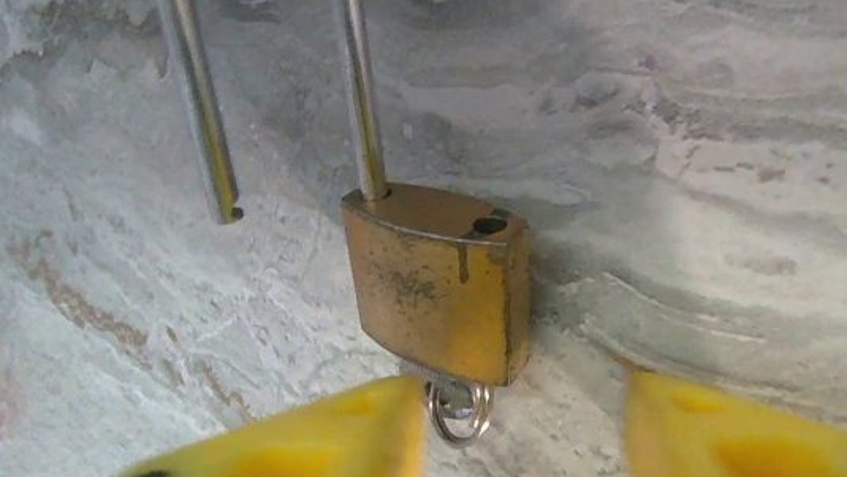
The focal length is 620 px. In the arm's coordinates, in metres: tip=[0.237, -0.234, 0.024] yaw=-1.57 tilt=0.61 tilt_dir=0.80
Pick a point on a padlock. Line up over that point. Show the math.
Padlock: at (440, 274)
Where the gripper would land: (548, 390)
Error right in the image ≈ -0.009 m
Error up in the image ≈ 0.022 m
Image right, in the arm's axes = (cos(yaw), sin(yaw)) = (cos(-1.57), sin(-1.57)) = (0.001, -1.000)
Image up, in the arm's axes = (-sin(yaw), cos(yaw)) = (1.000, 0.001)
Move = error right * image right + error up * image up = -0.009 * (0.001, -1.000) + 0.022 * (1.000, 0.001) = (0.022, 0.009) m
Target = tip + move = (0.237, -0.234) + (0.022, 0.009) = (0.259, -0.225) m
Distance to move = sqrt(0.022^2 + 0.009^2) = 0.024 m
Lined up before moving (within 0.02 m)? 0.024 >= 0.02, so no
